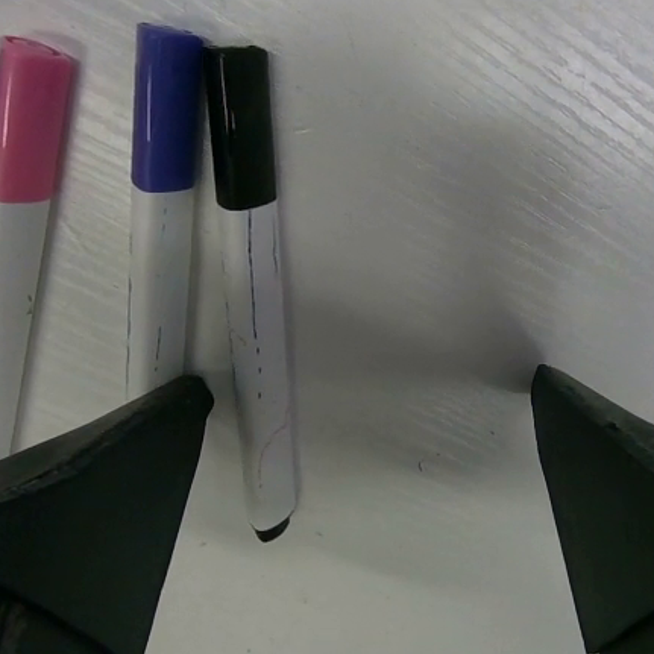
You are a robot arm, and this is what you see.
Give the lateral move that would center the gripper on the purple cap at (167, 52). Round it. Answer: About 4 centimeters left, I think.
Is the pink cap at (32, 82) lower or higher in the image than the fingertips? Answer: In the image, the pink cap at (32, 82) appears higher than the fingertips.
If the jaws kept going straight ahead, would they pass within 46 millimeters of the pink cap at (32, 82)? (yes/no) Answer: no
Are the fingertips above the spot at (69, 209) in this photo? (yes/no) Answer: No.
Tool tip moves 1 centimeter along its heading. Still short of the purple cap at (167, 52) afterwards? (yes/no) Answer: yes
